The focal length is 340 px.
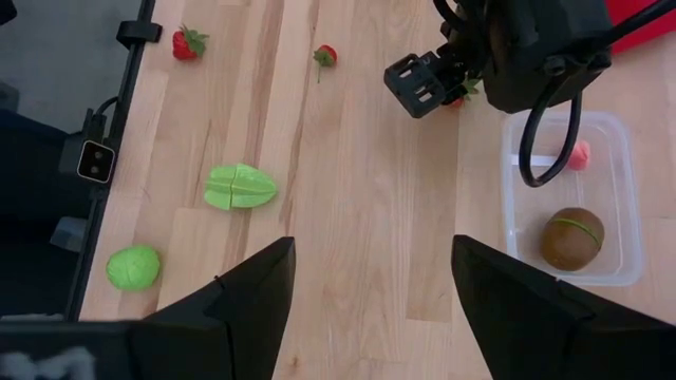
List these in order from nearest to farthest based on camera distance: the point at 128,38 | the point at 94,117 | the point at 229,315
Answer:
1. the point at 229,315
2. the point at 94,117
3. the point at 128,38

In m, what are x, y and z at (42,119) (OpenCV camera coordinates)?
(-1.202, -0.296, 1.378)

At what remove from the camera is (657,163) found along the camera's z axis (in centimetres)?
37.9

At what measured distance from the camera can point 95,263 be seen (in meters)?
0.404

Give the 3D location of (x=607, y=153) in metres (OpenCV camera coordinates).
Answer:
(0.291, -0.042, 0.364)

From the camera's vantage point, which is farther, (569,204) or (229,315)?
(569,204)

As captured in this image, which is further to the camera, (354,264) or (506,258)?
(354,264)

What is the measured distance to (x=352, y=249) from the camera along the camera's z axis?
386mm

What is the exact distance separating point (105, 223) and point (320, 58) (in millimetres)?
331

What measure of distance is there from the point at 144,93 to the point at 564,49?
1.514 ft

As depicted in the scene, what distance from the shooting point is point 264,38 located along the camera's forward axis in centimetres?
44.8

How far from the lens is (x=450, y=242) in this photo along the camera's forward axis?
0.379 metres

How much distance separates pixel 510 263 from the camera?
82 millimetres

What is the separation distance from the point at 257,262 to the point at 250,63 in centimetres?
41.3

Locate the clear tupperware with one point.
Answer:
(576, 201)

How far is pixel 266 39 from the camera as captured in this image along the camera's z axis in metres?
0.448

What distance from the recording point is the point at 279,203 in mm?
402

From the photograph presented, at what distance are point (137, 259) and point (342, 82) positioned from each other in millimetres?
311
